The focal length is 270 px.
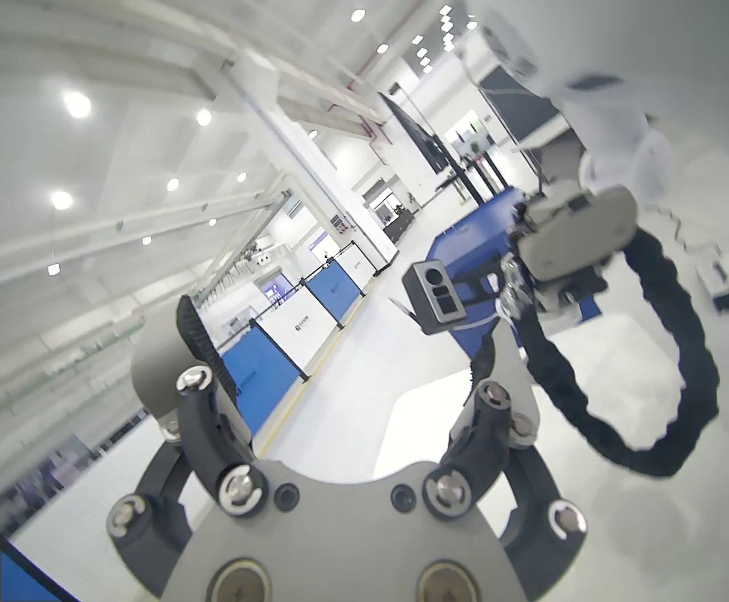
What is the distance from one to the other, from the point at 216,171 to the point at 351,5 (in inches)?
156.85

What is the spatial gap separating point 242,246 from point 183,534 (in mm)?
7217

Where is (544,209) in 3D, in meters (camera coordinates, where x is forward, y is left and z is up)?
(0.147, -0.110, 0.054)

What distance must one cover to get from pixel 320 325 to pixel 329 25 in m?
5.646

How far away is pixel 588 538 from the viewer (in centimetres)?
28.8

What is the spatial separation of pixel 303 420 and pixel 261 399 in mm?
710

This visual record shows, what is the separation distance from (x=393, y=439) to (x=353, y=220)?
5465mm

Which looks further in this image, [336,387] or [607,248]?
[336,387]

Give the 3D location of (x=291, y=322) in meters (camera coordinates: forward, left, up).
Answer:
(4.198, 0.869, -0.263)

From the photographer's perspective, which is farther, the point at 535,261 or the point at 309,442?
the point at 309,442

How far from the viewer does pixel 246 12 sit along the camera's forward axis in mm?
3846

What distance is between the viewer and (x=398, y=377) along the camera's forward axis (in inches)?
89.98

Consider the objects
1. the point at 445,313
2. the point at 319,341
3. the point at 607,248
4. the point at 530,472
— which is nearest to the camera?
the point at 530,472

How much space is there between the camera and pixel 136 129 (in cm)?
372.7

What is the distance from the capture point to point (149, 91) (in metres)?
3.493

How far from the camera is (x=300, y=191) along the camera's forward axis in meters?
5.622

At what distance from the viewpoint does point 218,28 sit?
395.0 cm

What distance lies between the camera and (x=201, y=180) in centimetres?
535.5

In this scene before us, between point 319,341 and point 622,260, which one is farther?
point 319,341

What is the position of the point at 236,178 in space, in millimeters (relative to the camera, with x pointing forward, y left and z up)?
(5918, 2480, 2806)

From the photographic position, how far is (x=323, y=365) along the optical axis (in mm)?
4053

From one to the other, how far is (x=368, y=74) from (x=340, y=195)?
3.767 metres

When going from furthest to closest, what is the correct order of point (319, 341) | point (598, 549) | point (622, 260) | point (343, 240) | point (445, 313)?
point (343, 240), point (319, 341), point (622, 260), point (598, 549), point (445, 313)
